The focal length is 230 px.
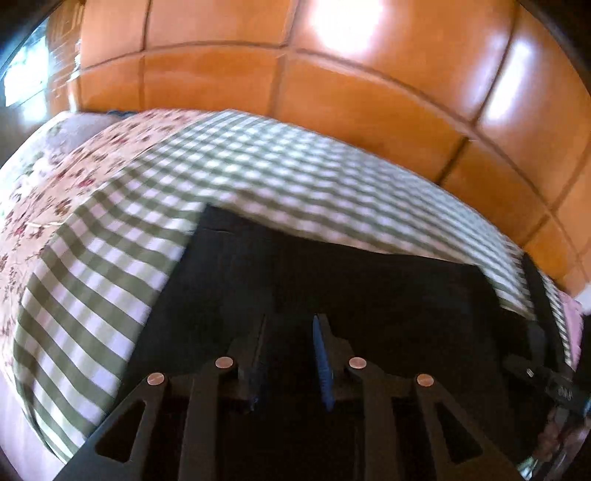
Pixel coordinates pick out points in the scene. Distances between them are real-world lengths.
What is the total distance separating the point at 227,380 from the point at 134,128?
450mm

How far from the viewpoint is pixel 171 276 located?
6.12 inches

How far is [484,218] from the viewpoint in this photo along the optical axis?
1.375 feet

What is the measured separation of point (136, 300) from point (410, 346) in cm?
20.5

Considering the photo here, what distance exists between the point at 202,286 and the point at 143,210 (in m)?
0.119

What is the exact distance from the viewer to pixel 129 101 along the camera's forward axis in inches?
15.69

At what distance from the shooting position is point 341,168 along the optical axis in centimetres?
32.3

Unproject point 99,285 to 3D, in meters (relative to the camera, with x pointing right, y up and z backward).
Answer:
(-0.154, -0.022, -0.133)

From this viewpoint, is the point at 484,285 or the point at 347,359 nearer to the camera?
the point at 347,359

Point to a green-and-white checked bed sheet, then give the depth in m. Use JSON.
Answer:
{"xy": [259, 174], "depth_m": 0.270}

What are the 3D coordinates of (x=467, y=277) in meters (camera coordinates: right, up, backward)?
(0.198, -0.023, -0.199)

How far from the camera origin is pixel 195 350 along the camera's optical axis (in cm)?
12.1

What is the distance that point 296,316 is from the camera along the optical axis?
5.75 inches

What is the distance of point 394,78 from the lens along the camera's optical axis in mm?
291

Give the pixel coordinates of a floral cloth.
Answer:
(74, 174)

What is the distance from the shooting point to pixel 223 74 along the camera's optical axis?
0.351 meters

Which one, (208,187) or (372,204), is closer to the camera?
(208,187)

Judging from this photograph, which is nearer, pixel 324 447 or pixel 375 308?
pixel 324 447

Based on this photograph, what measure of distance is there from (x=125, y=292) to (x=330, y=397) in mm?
156
